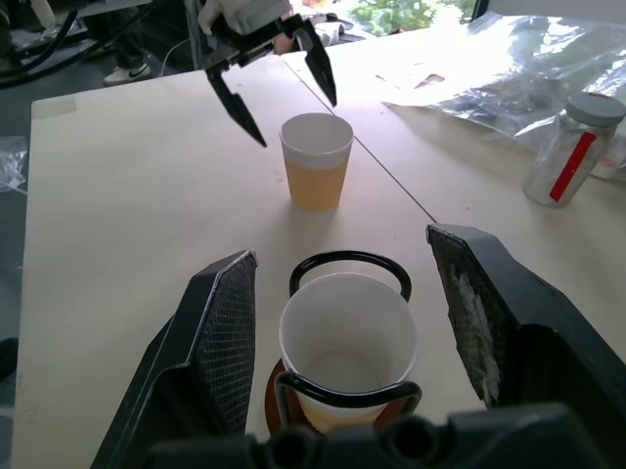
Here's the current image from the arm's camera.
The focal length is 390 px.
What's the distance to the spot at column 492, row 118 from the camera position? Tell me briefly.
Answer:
Estimated at 518 millimetres.
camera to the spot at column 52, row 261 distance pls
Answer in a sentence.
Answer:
It's about 371 millimetres away.
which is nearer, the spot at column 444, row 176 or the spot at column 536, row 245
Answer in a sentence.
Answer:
The spot at column 536, row 245 sits closer.
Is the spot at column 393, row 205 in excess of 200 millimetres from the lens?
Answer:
yes
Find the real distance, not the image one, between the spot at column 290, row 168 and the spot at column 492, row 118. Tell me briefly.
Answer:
approx 310 millimetres
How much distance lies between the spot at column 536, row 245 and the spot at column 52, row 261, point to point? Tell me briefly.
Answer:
Straight line: 480 millimetres.
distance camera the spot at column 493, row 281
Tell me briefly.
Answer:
67 millimetres, roughly.
